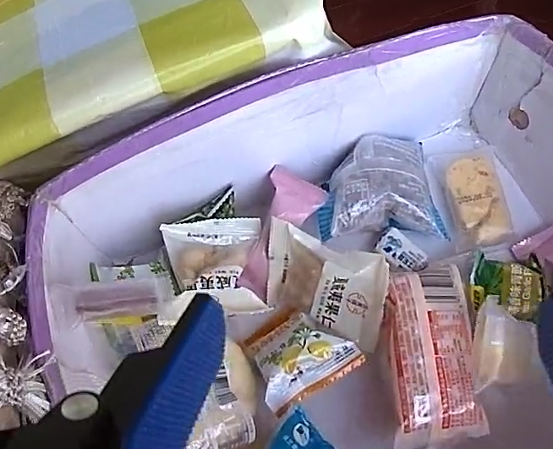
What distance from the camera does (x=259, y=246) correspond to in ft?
1.051

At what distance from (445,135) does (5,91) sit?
1.001 ft

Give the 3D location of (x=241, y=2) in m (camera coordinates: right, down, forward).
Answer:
(-0.022, -0.117, 0.261)

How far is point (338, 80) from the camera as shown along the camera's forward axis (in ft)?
0.931

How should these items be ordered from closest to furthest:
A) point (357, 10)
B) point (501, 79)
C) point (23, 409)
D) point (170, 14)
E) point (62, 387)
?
1. point (23, 409)
2. point (62, 387)
3. point (170, 14)
4. point (501, 79)
5. point (357, 10)

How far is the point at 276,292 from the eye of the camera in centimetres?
32.6

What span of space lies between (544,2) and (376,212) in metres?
1.086

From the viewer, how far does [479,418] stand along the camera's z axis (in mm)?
252

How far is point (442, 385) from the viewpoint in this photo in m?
0.255

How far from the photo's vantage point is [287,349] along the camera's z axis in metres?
0.286

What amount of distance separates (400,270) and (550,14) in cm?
106.6

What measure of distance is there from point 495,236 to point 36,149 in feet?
0.940

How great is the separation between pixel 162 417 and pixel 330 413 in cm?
23.3

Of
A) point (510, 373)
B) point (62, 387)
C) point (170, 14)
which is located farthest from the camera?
point (510, 373)

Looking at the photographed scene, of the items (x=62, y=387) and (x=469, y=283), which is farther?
(x=469, y=283)

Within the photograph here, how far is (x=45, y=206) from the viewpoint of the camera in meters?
0.255

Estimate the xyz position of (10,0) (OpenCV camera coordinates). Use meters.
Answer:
(-0.178, -0.134, 0.282)

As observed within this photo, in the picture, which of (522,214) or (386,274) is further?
(522,214)

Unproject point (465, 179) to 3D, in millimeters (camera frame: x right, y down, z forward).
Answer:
(131, -30, 344)

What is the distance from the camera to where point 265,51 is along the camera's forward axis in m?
0.258

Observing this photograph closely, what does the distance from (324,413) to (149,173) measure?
6.78 inches

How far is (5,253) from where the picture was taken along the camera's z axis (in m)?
0.242
